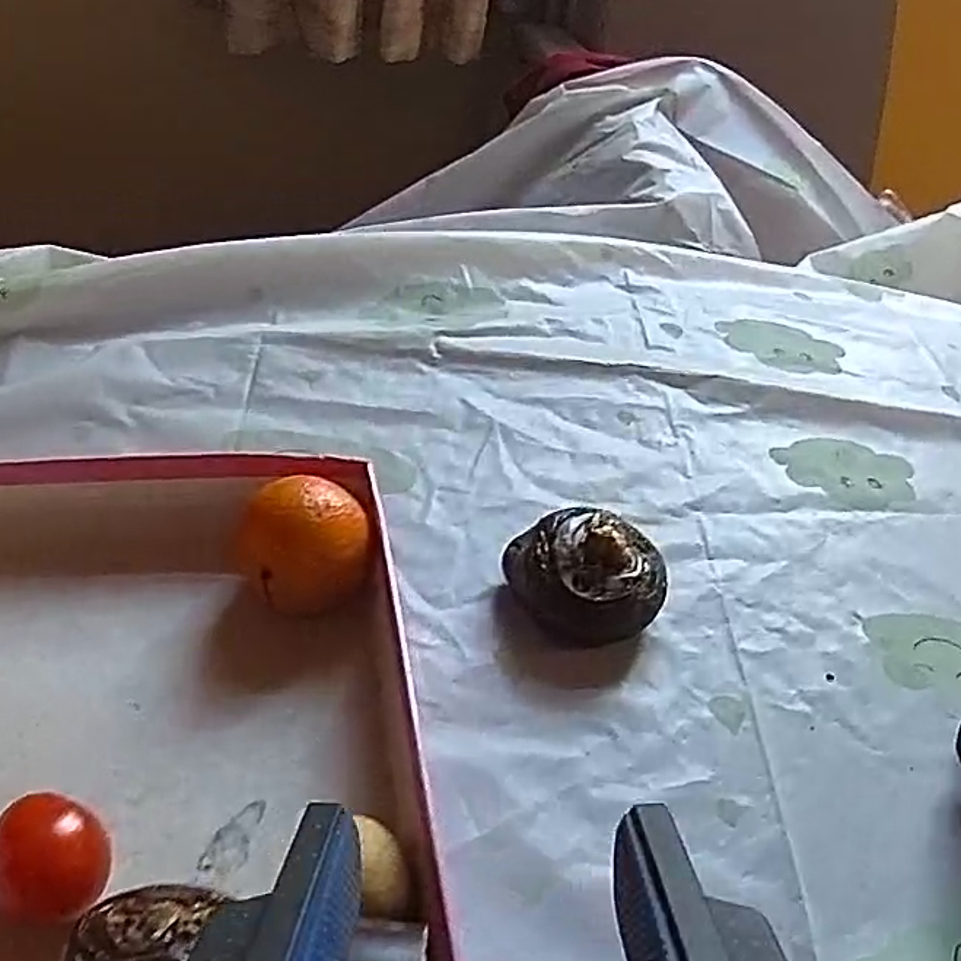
Question: If things can only be pushed leftward in the camera's view, which of the red tomato at [47, 850] or the mottled dark fruit at [581, 567] should be pushed to widen the gap between them?
Answer: the red tomato

Question: If the red tomato at [47, 850] gets towed away from the middle of the image, which side goes last, left or right?
Answer: right

